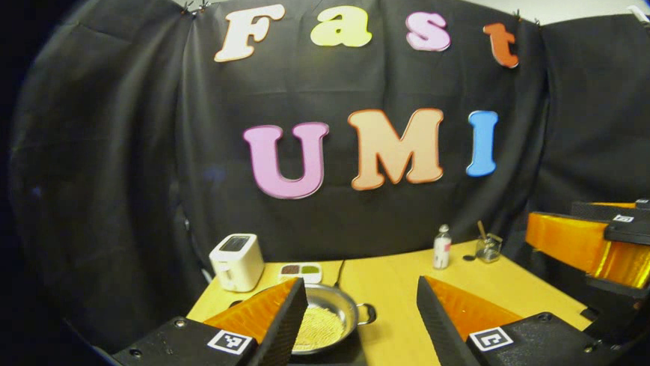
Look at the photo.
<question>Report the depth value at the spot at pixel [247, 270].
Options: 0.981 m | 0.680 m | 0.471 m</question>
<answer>0.680 m</answer>
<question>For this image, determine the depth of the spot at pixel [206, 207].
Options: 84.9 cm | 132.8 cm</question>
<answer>84.9 cm</answer>
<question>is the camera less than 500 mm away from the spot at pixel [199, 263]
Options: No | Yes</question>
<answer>No</answer>
